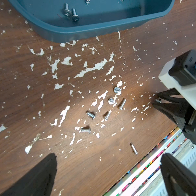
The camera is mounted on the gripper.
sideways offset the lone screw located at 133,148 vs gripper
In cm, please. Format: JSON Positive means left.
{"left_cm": -5.8}
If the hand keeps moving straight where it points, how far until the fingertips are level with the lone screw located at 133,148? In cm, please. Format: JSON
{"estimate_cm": 10.5}
